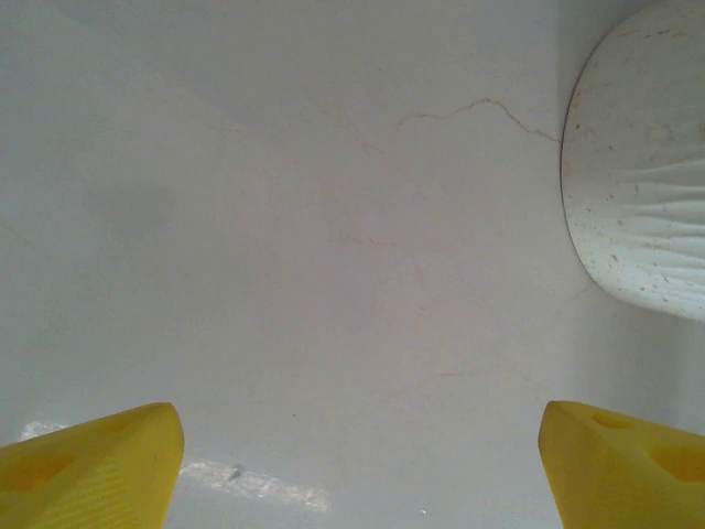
| depth at pixel [490, 297] (inches) | 11 |
| distance from pixel [490, 297] to pixel [622, 442] (inches) | 8 |
| range to pixel [622, 442] (inches) | 3 |
| pixel [418, 328] to pixel [173, 131] straight line (inches) | 6 |
| larger camera distance pixel [173, 131] or pixel [418, 328] | pixel [418, 328] |
| pixel [456, 456] observed depth (inches) | 11 |
| pixel [653, 419] depth estimate (inches) | 15 |
| estimated depth of pixel [68, 367] (inches) | 7 |
